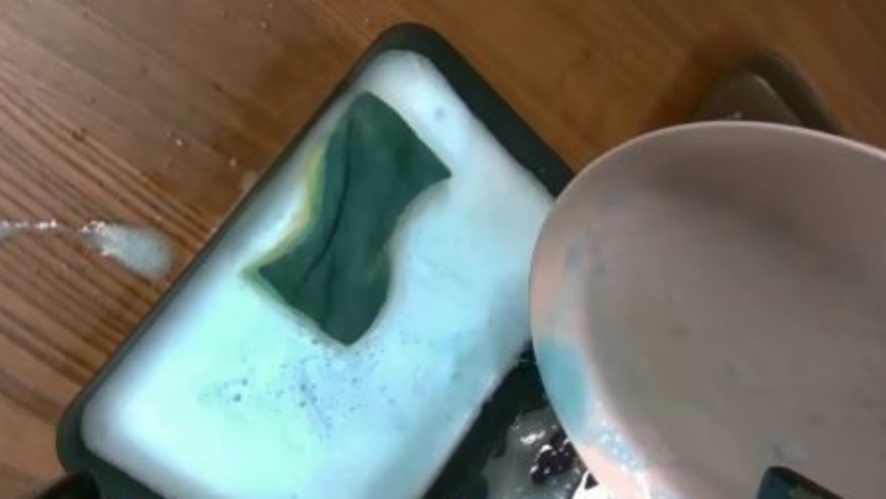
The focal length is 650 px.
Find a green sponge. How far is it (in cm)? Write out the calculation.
Pixel: (356, 215)
Endpoints: (305, 314), (407, 125)
Size in pixels = √((407 - 305)² + (314 - 125)²) = 215 px
True size ≈ 11.5 cm
Depth = focal length · true size / size in pixels = 650 · 11.5 / 215 = 34.8 cm
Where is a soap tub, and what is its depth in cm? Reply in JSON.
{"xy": [74, 444], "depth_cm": 30.4}
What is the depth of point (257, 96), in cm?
33.4
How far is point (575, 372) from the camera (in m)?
0.258
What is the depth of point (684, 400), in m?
0.239
